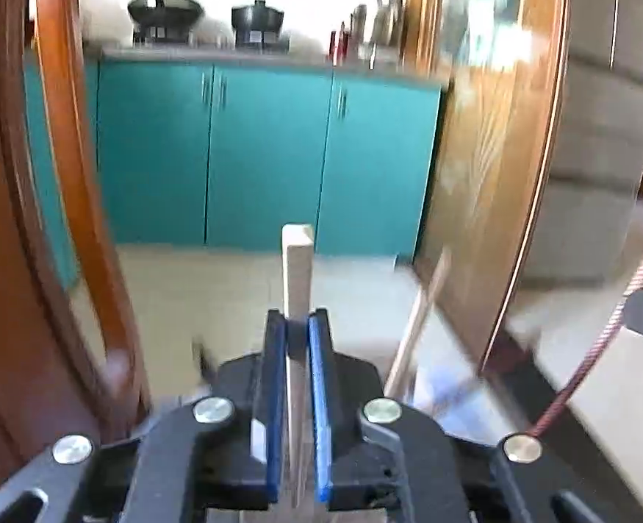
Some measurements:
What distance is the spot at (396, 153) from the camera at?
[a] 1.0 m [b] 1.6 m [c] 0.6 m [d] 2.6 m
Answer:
b
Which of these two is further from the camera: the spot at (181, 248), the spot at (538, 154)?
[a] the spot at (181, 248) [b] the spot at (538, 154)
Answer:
a
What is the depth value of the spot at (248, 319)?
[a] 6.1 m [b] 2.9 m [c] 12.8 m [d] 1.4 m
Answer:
d
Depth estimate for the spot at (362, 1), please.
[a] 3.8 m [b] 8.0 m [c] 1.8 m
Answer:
c
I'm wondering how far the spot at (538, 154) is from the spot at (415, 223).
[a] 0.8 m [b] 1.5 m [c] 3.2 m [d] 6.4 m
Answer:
a
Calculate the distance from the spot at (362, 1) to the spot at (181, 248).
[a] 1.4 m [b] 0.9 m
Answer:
a
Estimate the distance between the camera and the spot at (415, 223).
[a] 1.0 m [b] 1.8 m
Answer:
b
